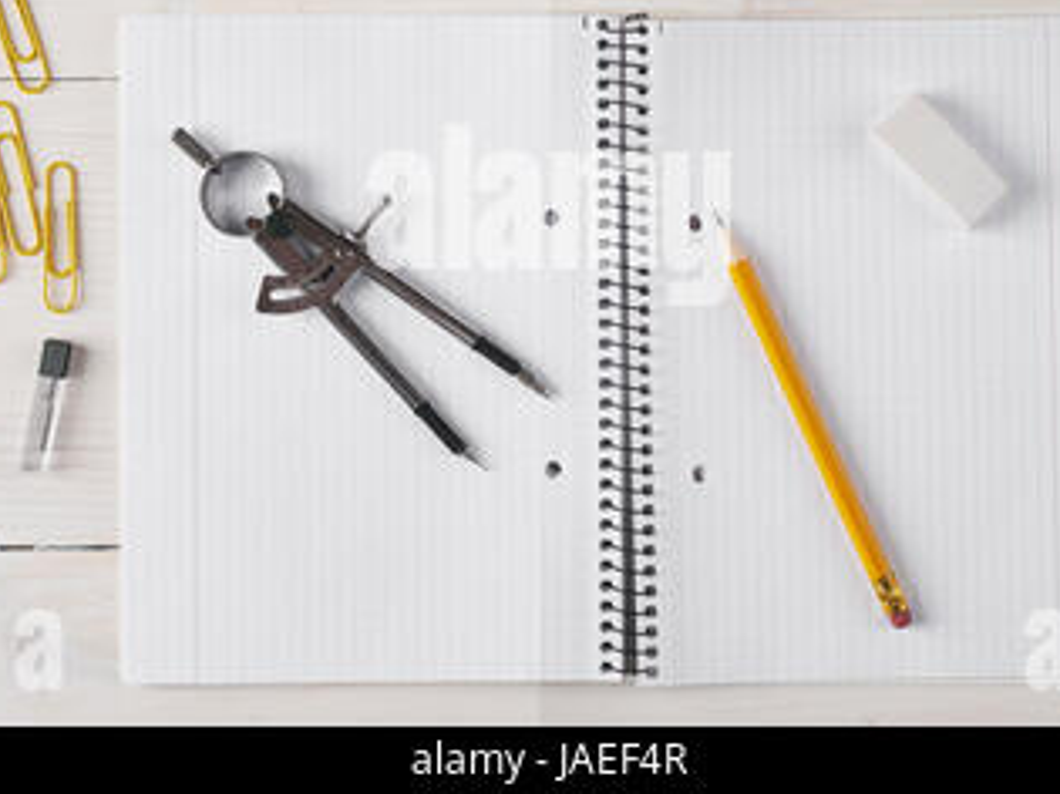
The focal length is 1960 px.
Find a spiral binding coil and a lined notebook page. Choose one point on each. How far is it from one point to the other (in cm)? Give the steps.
Spiral binding coil: at (624, 348), depth ≈ 61.6 cm
Lined notebook page: at (297, 408), depth ≈ 61.6 cm
Gap across the image ≈ 10.4 cm
Depth gap = 61.6 − 61.6 = 0.0 cm
Distance = √(gap across the image² + depth gap²) = √(10.4² + 0.0²) = 10.4 cm
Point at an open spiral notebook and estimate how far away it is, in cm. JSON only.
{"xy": [627, 351], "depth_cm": 61.6}
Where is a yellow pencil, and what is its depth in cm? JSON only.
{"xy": [816, 435], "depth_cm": 60.9}
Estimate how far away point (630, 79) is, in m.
0.620
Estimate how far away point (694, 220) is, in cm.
61.8
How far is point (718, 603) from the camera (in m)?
0.614
